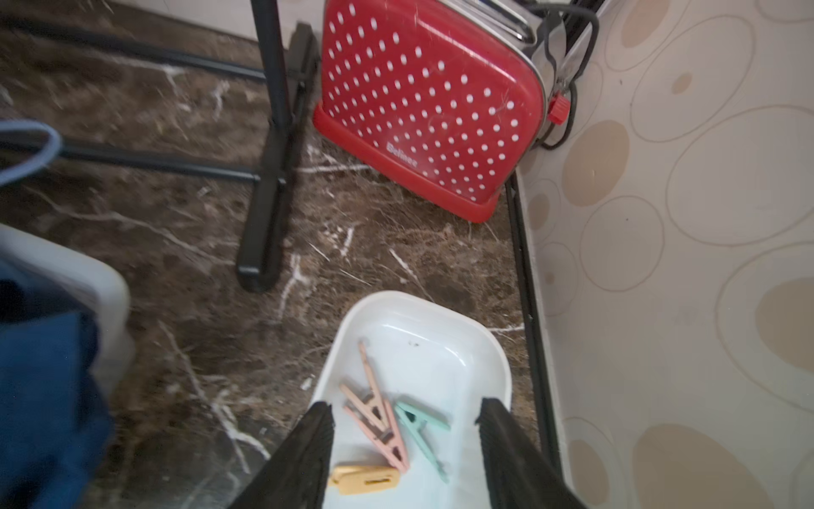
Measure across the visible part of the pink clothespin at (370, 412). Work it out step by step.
Real size ≈ 3.5 cm
Edge pixels: (354, 420), (390, 404)
Size in the image = √((390 − 354)² + (420 − 404)²) = 39 px
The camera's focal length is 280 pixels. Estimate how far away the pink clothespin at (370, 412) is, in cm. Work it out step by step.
Distance from the camera = focal length × real size / size in the image = 280 × 3.5 / 39 = 25.1 cm
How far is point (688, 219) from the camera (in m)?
0.266
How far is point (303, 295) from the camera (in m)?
0.312
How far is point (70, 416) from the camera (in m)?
0.134
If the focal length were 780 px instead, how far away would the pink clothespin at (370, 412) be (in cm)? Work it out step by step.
Distance from the camera = focal length × real size / size in the image = 780 × 3.5 / 39 = 70.0 cm
